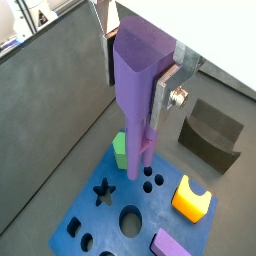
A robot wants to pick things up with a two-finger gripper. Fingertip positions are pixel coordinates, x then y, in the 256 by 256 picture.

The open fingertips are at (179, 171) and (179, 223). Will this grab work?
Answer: Yes

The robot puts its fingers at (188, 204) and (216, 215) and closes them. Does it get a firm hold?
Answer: No

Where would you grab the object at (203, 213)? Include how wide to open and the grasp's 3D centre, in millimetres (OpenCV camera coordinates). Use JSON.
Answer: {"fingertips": [[169, 193], [210, 211]], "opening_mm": 71, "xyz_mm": [113, 97, 276]}

